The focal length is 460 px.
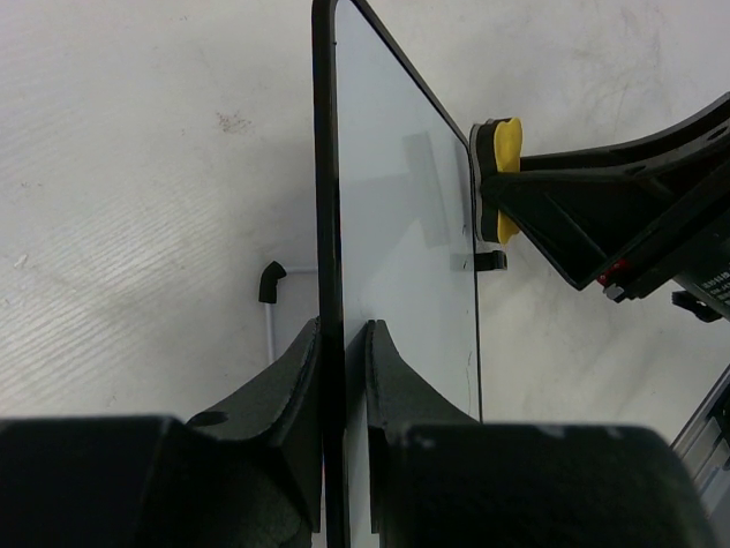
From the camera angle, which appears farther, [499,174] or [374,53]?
[499,174]

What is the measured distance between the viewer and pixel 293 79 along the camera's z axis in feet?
0.961

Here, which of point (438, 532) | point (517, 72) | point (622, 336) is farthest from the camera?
point (622, 336)

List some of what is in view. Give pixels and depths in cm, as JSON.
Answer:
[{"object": "whiteboard", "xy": [401, 229], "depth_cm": 17.7}, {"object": "eraser", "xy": [508, 144], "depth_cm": 26.1}]

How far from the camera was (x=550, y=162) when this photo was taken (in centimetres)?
27.0

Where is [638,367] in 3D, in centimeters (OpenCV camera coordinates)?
(25.2, 8.6, 41.4)

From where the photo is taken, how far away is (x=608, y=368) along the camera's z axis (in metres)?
0.397

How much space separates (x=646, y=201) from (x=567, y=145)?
198mm

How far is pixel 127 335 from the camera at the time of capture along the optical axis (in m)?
0.246

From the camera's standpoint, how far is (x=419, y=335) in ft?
0.635

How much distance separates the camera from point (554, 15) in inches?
15.43

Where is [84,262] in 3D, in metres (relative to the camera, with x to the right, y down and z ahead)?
(-0.149, -0.006, 0.239)

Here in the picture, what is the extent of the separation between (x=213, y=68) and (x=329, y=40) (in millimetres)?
175

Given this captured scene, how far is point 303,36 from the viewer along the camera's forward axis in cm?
29.8

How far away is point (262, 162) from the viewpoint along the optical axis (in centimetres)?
28.2

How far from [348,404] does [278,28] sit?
26.0 cm

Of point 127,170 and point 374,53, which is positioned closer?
point 374,53

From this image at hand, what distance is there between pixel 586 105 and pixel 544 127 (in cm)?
5.8
